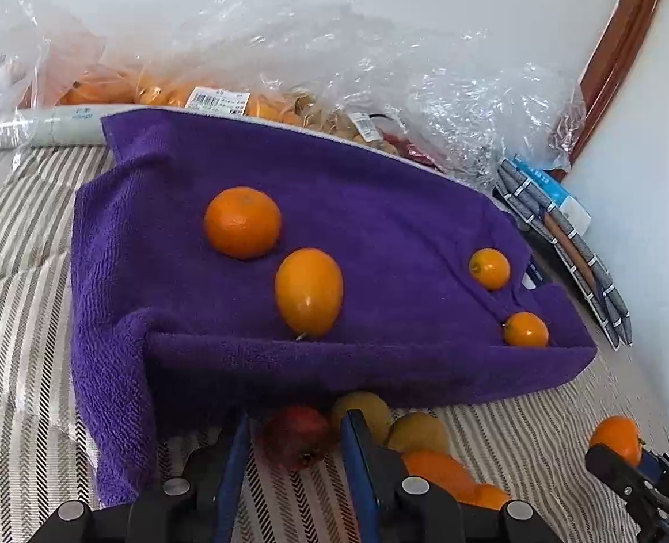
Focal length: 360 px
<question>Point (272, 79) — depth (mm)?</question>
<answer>Approximately 339 mm.</answer>
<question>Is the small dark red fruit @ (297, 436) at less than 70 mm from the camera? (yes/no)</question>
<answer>No.</answer>
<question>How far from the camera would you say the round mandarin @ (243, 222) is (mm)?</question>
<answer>That's 166 mm.</answer>
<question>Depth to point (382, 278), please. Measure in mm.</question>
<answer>220 mm, roughly.</answer>
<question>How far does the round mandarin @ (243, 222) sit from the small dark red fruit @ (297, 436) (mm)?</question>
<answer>Roughly 102 mm in a straight line.</answer>
